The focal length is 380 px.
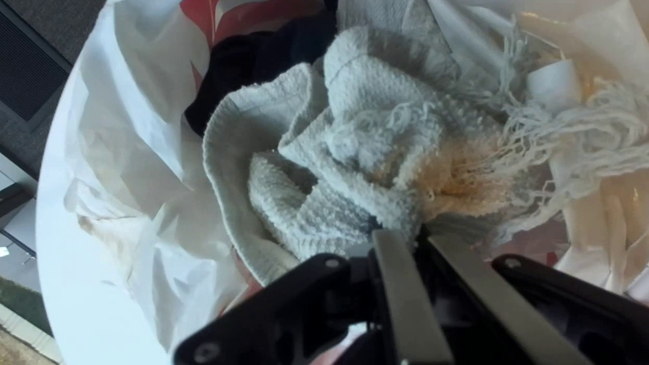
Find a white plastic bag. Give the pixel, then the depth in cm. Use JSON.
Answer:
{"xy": [148, 213], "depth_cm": 25.1}

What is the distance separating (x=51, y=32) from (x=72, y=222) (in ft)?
2.94

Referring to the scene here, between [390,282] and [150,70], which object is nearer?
[390,282]

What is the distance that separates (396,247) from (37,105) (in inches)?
51.08

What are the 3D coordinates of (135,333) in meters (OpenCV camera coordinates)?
(-0.214, 0.172, 0.434)

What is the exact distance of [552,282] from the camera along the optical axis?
3.85 inches

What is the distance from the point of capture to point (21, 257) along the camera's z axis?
126.2 cm

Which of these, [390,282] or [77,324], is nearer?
[390,282]

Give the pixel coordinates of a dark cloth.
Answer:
(262, 68)

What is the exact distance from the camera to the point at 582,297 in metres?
0.09

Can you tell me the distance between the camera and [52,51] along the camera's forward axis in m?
1.03

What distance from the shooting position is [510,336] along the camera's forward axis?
0.08 meters

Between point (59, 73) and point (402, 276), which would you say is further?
point (59, 73)

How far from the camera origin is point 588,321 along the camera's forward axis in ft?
0.30

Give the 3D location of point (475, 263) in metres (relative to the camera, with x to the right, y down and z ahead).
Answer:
(0.041, 0.022, 0.105)

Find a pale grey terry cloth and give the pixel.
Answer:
[356, 151]

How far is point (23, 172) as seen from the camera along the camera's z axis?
45.46 inches

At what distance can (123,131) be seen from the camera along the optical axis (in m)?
0.24

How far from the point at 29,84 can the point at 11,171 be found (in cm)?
28.4

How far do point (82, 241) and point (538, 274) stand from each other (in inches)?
16.30
